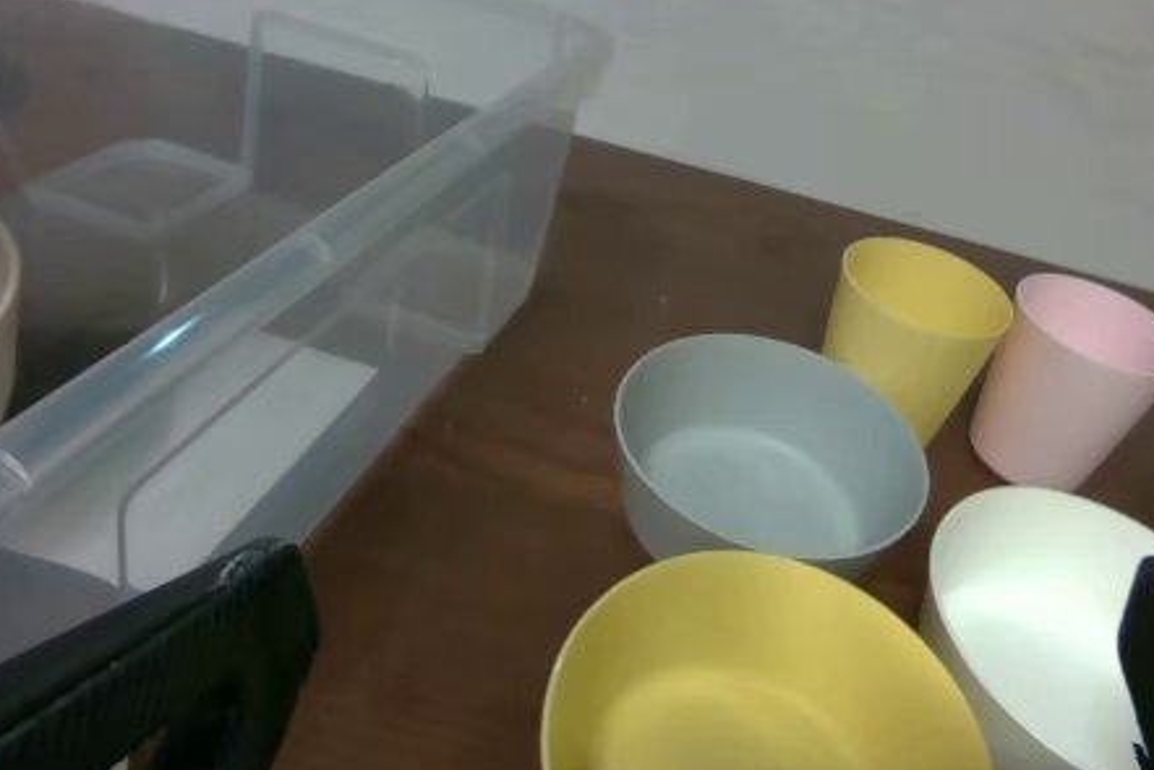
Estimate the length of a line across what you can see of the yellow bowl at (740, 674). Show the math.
True size ≈ 11.0 cm
Edge pixels: (554, 666), (941, 666)
Size in the image = 941 - 554 = 387 px
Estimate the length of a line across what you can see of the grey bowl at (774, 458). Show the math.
True size ≈ 11.6 cm
Edge pixels: (621, 438), (925, 468)
Size in the image = sqrt((925 - 621)^2 + (468 - 438)^2) = 305 px
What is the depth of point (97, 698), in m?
0.065
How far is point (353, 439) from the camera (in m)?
0.289
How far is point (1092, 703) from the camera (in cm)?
30.1
